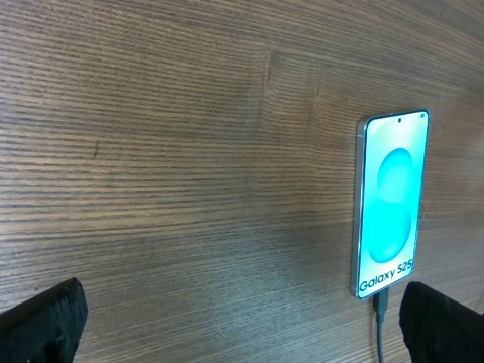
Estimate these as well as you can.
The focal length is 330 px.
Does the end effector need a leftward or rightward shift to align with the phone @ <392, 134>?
Right.

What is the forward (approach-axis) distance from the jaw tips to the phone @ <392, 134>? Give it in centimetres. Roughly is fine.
~15 cm.

